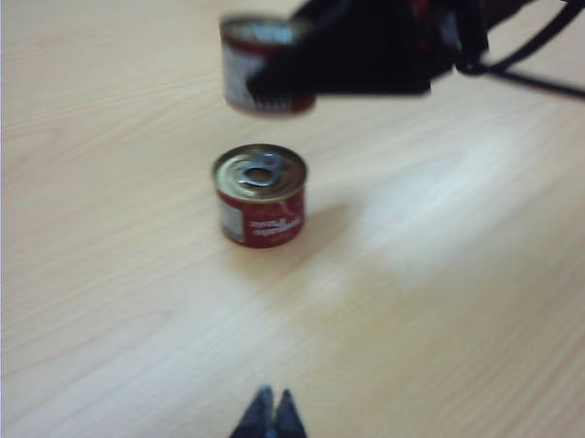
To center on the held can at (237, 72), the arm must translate left.
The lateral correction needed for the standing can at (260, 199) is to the left.
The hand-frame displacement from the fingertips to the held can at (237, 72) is 0.034 m left, 0.040 m up and 0.172 m forward.
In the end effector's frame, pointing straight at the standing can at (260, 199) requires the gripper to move down.
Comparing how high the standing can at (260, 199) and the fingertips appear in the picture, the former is higher.
